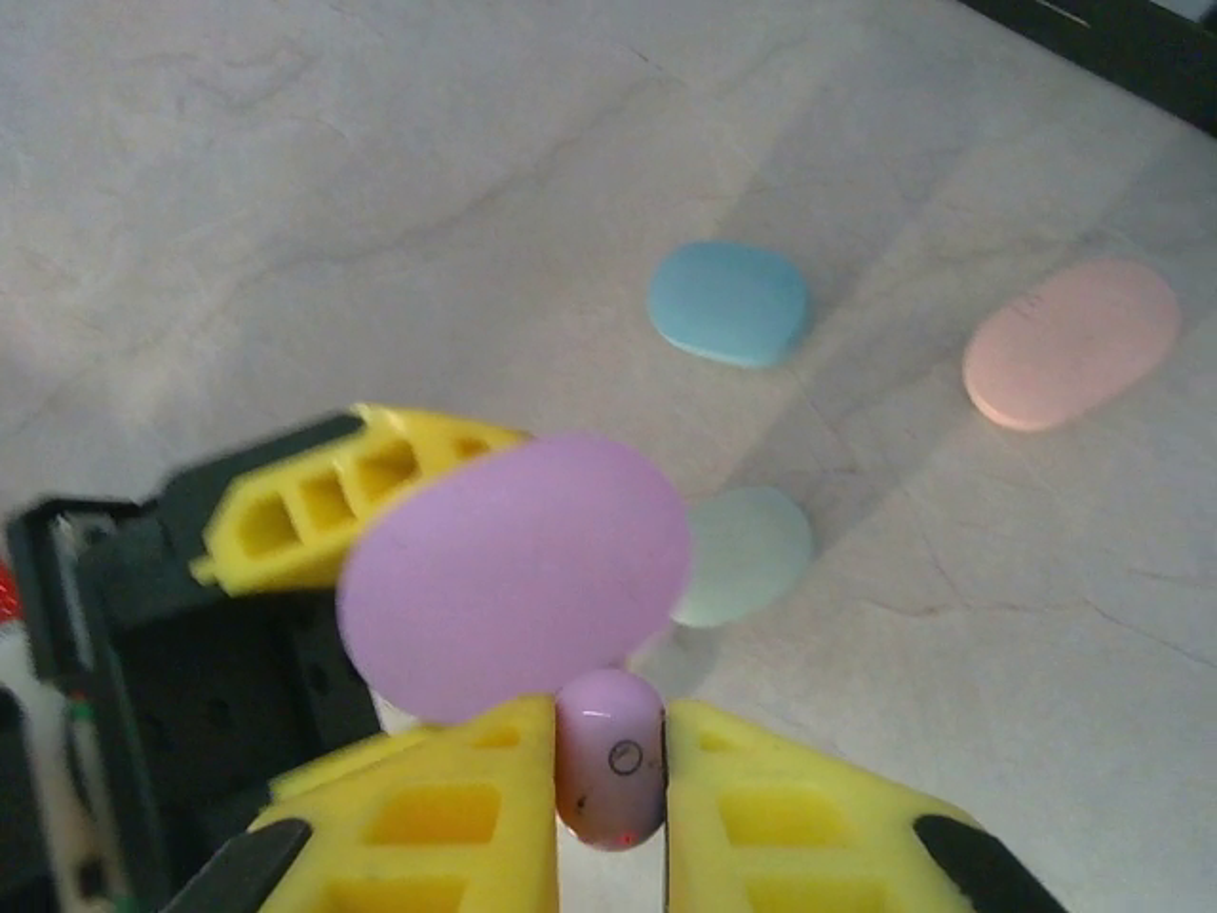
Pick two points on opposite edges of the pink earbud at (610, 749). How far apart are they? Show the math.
True span: about 2.0 cm
Endpoints: (610, 670), (610, 849)
Span in pixels = 849 - 670 = 179 px
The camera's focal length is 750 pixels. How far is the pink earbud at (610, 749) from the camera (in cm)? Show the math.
Depth = focal length * true span / span in pixels = 750 * 2.0 / 179 = 8.4 cm
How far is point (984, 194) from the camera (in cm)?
26.2
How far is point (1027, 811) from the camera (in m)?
0.23
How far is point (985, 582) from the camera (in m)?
0.25
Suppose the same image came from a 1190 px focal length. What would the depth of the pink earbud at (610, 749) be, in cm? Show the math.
Depth = focal length * true span / span in pixels = 1190 * 2.0 / 179 = 13.3 cm
